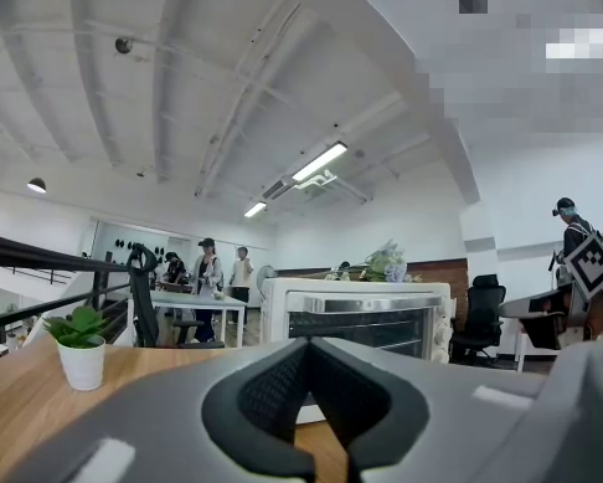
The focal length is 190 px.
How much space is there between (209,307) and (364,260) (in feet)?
9.691

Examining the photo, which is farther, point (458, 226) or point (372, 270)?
point (458, 226)

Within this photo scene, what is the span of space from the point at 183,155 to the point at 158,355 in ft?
15.693

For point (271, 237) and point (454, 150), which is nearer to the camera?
point (454, 150)

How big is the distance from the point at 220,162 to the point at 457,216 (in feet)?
14.975

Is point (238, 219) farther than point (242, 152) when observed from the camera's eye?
Yes

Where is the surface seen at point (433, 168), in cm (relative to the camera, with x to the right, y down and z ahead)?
(238.8, -135.9, 285.3)

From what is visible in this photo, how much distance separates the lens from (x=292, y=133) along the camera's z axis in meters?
3.053

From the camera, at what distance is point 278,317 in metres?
0.268

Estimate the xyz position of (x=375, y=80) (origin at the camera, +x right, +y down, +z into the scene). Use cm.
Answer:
(92.9, -210.8, 190.0)

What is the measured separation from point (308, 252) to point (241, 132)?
3.377 meters

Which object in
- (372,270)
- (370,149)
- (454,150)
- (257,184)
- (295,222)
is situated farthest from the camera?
(295,222)

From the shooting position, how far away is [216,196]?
570.4cm

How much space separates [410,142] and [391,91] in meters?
0.939

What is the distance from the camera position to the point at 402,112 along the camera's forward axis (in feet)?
6.814

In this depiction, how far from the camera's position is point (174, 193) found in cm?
505.2

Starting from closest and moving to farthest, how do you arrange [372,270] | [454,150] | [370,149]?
[372,270] < [454,150] < [370,149]

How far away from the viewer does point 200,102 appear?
249.4cm

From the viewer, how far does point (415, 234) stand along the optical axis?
2.938m

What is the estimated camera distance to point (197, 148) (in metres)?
3.635

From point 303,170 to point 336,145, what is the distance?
0.804m

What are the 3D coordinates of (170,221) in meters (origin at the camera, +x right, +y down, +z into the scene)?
(-3.867, -0.605, 4.942)

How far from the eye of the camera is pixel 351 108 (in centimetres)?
240.0
